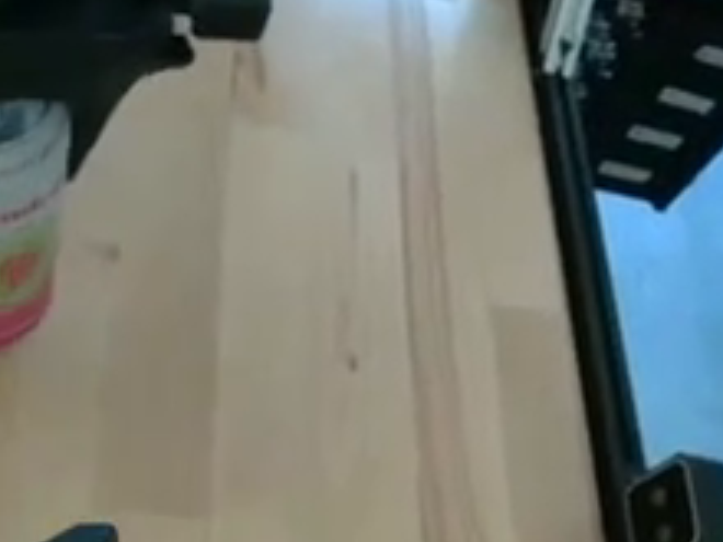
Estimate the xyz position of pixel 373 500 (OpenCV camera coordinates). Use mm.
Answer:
(5, 102, 463)

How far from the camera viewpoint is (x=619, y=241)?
1.897 meters

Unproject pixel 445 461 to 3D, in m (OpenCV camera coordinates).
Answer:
(0.039, 0.089, 0.489)

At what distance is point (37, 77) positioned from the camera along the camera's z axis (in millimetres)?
313

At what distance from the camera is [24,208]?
377 mm

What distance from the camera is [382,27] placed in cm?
65.5

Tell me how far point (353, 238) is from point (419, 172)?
69 millimetres

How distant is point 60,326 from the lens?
1.502ft

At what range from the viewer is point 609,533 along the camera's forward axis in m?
0.497

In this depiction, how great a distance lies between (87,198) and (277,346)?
0.374ft

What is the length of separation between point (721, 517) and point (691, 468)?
2.5 cm

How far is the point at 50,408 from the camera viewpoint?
0.434 metres

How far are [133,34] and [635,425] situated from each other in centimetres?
33.5

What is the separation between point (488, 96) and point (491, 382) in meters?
0.204

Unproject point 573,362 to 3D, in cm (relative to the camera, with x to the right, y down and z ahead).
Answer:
(11.0, 4.9, 55.4)

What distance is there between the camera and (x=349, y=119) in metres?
0.599

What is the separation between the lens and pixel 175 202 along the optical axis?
20.53 inches
